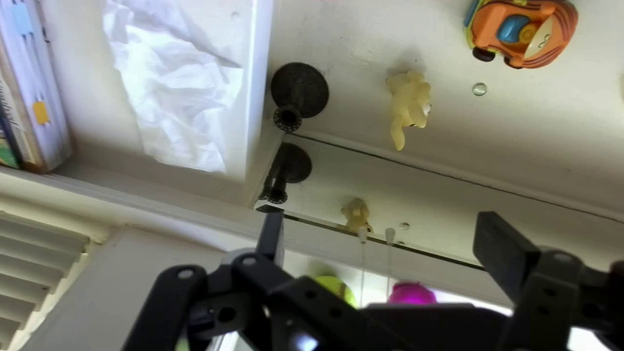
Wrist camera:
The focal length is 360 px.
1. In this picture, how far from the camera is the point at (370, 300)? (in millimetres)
Seen from the camera, the point at (370, 300) lies at a depth of 401 millimetres.
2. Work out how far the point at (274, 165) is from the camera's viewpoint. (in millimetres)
The distance from the camera to the point at (274, 165) is 636 millimetres.
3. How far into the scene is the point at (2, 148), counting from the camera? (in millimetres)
Relative to the camera, the point at (2, 148) sits at a depth of 379 millimetres.
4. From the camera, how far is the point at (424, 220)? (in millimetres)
The photo places the point at (424, 220) at a depth of 718 millimetres.
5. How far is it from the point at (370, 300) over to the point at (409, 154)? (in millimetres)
The direct distance between the point at (370, 300) and the point at (409, 154) works out to 308 millimetres.
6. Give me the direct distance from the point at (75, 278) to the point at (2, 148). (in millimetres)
The point at (75, 278) and the point at (2, 148) sit about 158 millimetres from each other.
